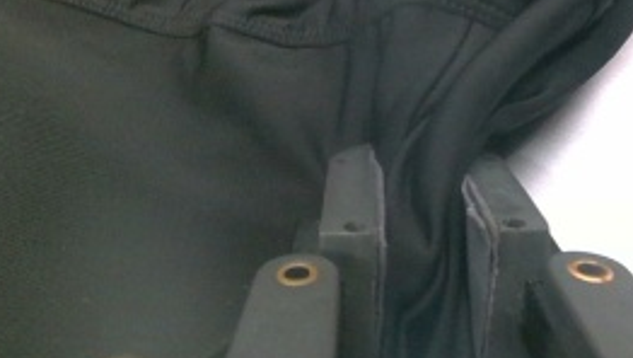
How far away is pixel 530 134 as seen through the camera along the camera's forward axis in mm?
126

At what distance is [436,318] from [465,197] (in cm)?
2.2

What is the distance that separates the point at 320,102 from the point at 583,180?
0.070 metres

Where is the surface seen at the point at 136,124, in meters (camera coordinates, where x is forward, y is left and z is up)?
(0.166, 0.055, 0.017)

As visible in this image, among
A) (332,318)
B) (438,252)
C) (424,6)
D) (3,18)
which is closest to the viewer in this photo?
(332,318)

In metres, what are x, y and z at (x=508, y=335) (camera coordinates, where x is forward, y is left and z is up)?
(0.077, -0.029, -0.023)

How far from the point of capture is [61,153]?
16.9cm

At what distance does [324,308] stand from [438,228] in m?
0.034

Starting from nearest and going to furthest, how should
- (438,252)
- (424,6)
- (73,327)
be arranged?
(438,252) < (424,6) < (73,327)

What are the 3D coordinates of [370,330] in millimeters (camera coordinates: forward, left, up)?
(78, -8, -22)

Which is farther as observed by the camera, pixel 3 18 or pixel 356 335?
pixel 3 18

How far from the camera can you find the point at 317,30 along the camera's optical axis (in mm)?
153

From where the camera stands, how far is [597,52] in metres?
0.114

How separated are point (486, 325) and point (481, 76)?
4.7 cm

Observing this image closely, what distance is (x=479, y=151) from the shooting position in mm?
101

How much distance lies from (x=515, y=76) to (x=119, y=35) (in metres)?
0.135

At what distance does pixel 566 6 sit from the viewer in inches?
3.94

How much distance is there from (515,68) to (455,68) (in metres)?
0.014

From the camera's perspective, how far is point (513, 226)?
76 mm

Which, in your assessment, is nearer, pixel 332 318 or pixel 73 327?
pixel 332 318

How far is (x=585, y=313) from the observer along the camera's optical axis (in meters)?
0.059

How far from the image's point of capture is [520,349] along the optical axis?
0.253ft

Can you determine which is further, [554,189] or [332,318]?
[554,189]
